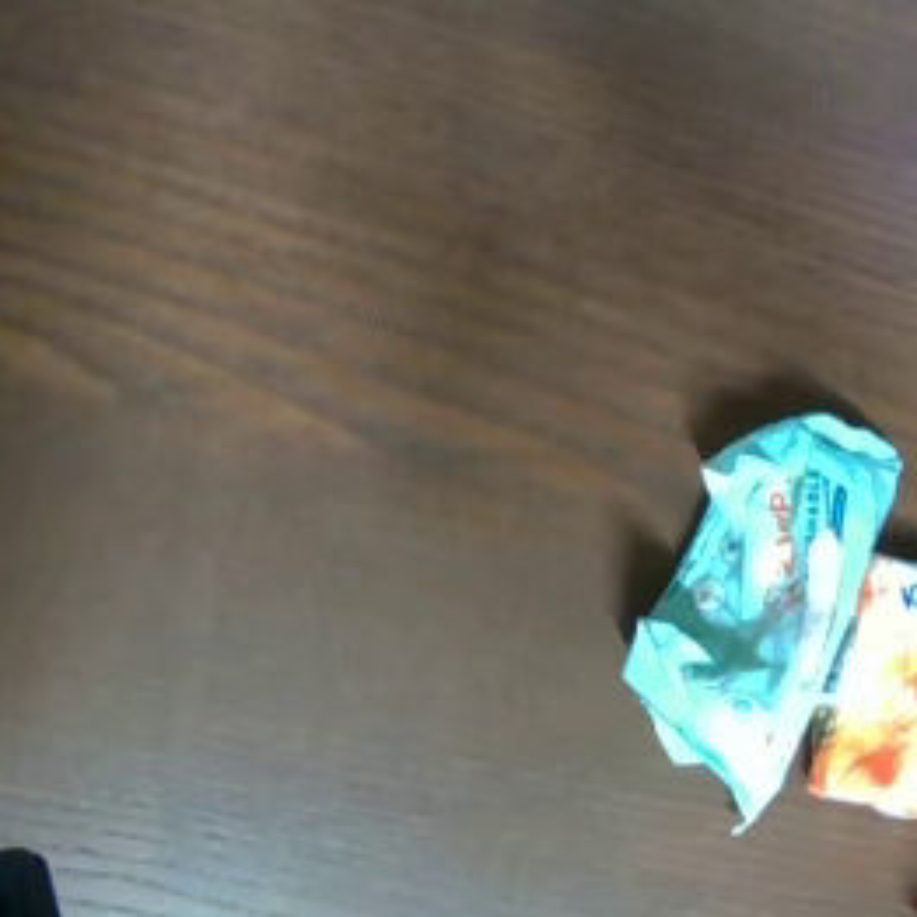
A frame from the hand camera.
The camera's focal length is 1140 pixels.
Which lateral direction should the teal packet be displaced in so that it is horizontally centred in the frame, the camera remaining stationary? left
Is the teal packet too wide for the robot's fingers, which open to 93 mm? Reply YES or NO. NO
